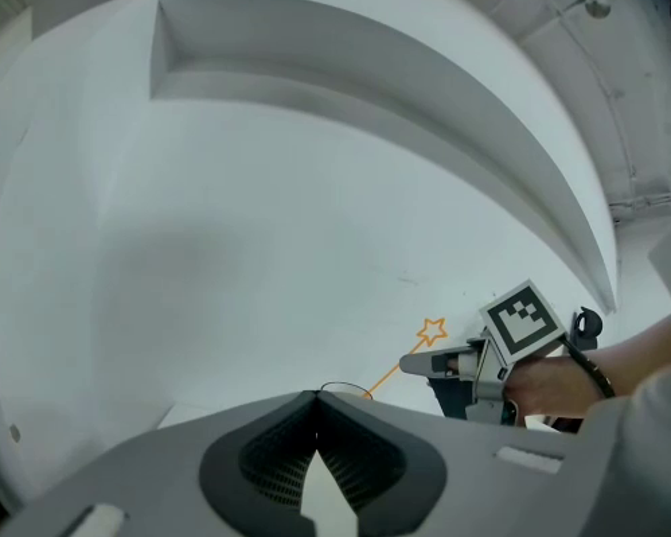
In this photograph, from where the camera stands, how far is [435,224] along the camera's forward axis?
0.427 metres

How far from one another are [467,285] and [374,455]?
1.624 ft

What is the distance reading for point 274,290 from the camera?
310mm

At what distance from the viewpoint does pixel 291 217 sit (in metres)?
0.328

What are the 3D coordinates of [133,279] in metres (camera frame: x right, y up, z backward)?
(-0.321, -0.009, -0.235)

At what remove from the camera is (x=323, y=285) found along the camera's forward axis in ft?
1.103

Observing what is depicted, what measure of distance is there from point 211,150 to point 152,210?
0.144 meters

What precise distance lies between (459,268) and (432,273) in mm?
89

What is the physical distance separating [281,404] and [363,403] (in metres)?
0.040

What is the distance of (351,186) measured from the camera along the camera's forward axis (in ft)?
1.208

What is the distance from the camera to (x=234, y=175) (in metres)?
0.303

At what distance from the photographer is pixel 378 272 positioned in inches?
14.62

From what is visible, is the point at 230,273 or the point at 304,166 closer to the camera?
the point at 230,273

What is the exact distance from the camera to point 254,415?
6.9cm

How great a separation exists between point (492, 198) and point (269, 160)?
0.604m

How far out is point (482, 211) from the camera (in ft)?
1.613

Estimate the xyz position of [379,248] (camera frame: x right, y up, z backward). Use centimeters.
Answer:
(8.2, 3.8, -37.6)

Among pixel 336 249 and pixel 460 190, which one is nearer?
pixel 336 249

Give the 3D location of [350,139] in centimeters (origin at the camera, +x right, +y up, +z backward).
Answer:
(3.3, 25.8, -37.7)

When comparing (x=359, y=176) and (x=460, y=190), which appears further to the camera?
(x=460, y=190)

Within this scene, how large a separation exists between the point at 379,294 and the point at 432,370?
17.6 cm
